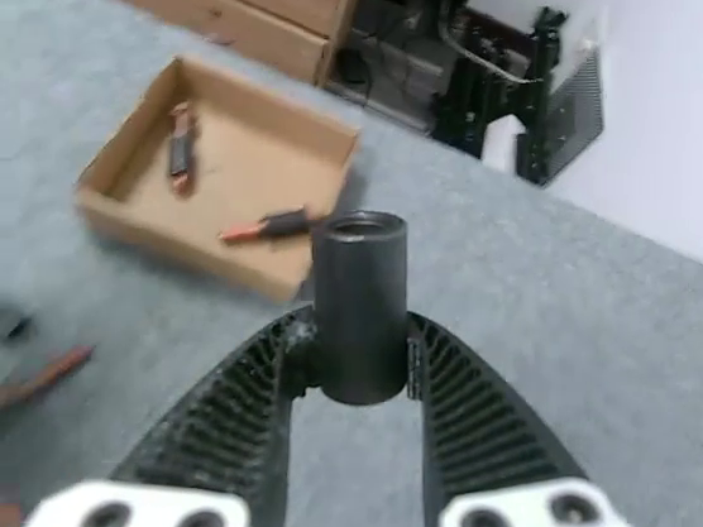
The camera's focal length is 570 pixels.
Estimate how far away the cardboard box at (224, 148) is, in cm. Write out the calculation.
Physical size ≈ 14.6 cm
Edges: (179, 260), (251, 85)
Apparent size = √((251 − 179)² + (260 − 85)²) = 189 px
Depth = focal length × physical size / apparent size = 570 × 14.6 / 189 = 44.0 cm
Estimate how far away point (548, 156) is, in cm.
118.0
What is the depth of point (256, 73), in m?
0.491
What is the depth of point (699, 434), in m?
0.456
